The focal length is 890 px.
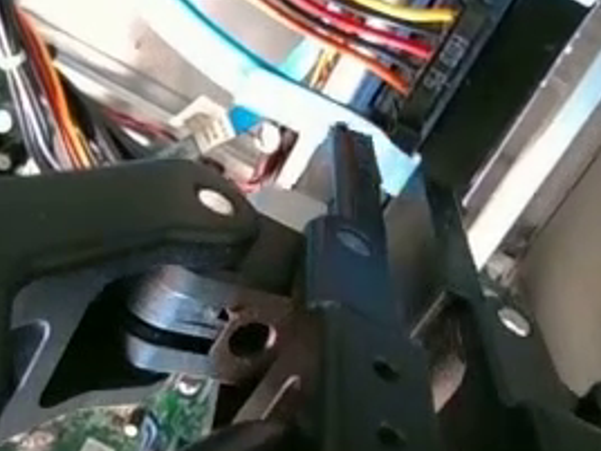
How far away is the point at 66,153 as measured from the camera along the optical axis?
0.271 metres

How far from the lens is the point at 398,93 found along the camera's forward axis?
0.165 metres

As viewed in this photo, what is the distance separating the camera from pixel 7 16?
0.248 m

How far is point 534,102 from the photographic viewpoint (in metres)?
0.166

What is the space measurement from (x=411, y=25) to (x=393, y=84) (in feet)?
0.042

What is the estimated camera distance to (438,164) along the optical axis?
0.172m

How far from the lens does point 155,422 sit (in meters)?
0.357

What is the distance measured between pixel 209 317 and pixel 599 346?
0.161 m

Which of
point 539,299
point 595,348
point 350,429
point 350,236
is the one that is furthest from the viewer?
point 539,299

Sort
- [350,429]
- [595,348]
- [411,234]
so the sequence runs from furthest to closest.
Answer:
1. [595,348]
2. [411,234]
3. [350,429]

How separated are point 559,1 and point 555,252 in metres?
0.164

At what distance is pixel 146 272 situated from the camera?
105 millimetres

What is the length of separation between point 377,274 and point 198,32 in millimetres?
76

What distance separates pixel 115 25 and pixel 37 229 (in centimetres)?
24.6

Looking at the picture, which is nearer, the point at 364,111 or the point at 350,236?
the point at 350,236

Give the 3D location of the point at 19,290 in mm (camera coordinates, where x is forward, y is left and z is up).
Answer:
(85, 27, -6)

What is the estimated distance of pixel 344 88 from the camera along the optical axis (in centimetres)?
17.5

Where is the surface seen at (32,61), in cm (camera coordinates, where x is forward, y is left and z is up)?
(25.6, 7.6, 4.7)

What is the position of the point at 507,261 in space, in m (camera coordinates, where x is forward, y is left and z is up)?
(0.337, -0.079, -0.014)

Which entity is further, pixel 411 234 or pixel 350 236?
pixel 411 234

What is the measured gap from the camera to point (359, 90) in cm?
17.3

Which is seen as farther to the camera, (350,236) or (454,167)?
(454,167)
